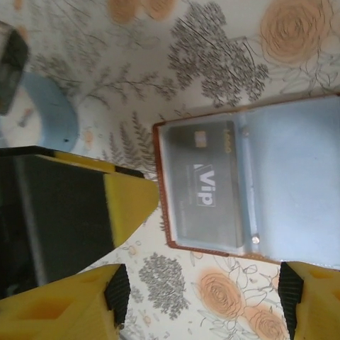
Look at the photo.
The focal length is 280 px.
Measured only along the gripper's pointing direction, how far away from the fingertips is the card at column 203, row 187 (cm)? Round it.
10 centimeters

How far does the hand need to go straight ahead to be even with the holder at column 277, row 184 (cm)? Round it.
8 centimeters

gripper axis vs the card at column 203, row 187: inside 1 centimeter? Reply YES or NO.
NO

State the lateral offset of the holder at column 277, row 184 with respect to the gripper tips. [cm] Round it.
Right: 5 centimeters

